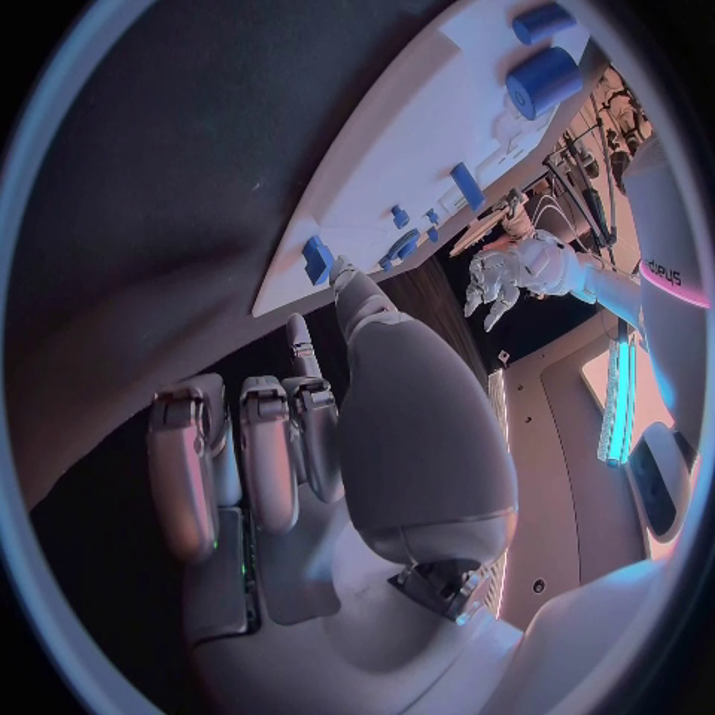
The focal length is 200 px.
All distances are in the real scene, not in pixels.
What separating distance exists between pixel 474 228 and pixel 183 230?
1.816 meters

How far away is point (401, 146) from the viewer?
0.080 metres

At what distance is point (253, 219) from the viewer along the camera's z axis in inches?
3.56

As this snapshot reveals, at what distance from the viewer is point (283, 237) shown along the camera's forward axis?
11.9 centimetres

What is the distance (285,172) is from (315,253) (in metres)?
0.061

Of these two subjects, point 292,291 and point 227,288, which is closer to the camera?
point 227,288

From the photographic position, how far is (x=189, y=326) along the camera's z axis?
122mm

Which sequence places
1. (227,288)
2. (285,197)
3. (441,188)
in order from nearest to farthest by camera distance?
1. (285,197)
2. (227,288)
3. (441,188)

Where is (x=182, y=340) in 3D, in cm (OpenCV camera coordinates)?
(-13.5, -1.0, 12.6)

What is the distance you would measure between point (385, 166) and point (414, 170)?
35 mm

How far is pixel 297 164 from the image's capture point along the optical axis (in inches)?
3.06

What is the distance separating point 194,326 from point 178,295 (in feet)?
0.144

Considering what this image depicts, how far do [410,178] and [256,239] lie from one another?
0.352ft

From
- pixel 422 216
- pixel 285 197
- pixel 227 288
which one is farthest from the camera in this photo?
pixel 422 216

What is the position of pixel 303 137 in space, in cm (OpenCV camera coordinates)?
(-2.1, -7.6, 6.6)

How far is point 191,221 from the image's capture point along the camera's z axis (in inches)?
2.44

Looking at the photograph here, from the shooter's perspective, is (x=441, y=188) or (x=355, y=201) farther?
(x=441, y=188)

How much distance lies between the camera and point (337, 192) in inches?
3.59

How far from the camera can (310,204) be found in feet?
0.330

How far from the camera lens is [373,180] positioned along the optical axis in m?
0.098

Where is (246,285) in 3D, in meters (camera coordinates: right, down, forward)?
(-0.081, -0.044, 0.139)

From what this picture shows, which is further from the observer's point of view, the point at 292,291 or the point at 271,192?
the point at 292,291
